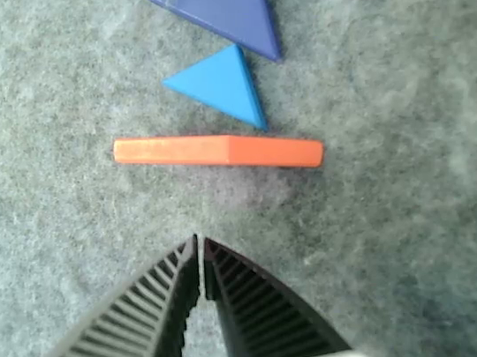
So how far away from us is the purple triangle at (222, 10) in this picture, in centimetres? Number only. 16.6
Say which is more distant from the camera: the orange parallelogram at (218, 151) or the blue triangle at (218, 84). blue triangle
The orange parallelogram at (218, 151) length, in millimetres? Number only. 84
